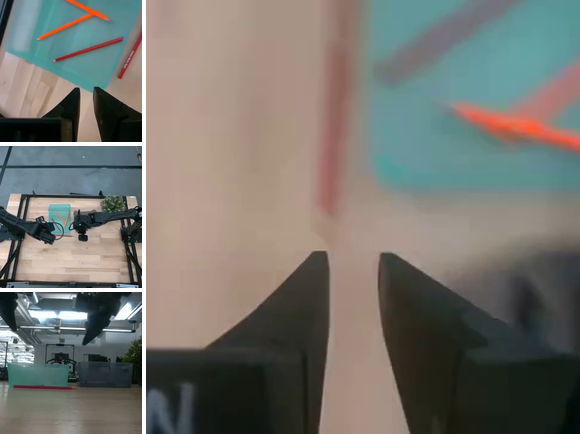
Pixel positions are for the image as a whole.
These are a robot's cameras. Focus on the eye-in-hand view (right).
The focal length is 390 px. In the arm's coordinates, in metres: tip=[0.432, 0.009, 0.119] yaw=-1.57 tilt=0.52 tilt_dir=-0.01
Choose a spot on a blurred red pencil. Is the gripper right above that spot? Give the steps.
Blurred red pencil: at (334, 122)
Going straight down, the gripper lands at: (331, 279)
Error right in the picture ≈ 0.001 m
Error up in the picture ≈ 0.097 m
Picture right, in the arm's axes = (cos(yaw), sin(yaw)) = (cos(-1.57), sin(-1.57)) = (0.001, -1.000)
Picture up, in the arm's axes = (-sin(yaw), cos(yaw)) = (1.000, 0.001)
Move = error right × picture right + error up × picture up = 0.001 × (0.001, -1.000) + 0.097 × (1.000, 0.001) = (0.097, -0.001) m
New position = tip + move = (0.432, 0.009) + (0.097, -0.001) = (0.529, 0.008) m
Distance to move = √(0.097² + (-0.001)²) = 0.097 m
Lined up (within 0.02 m)? 0.097 ≥ 0.02, so no
